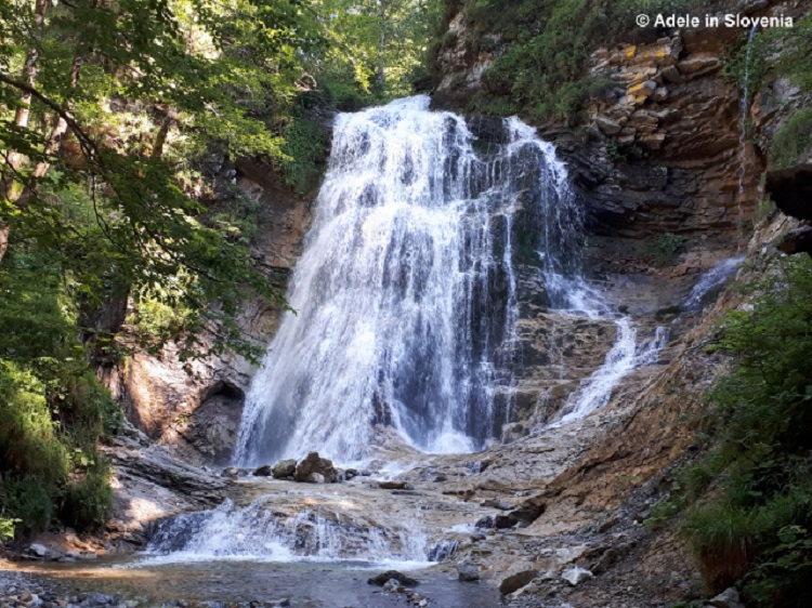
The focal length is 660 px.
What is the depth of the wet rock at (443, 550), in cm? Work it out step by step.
Edge pixels: (428, 552), (456, 550)
Real size: about 34.1 cm
Size in pixels = sqrt((456 - 428)^2 + (552 - 550)^2) = 28 px
Distance from the camera = focal length * real size / size in pixels = 660 * 34.1 / 28 = 803.8 cm
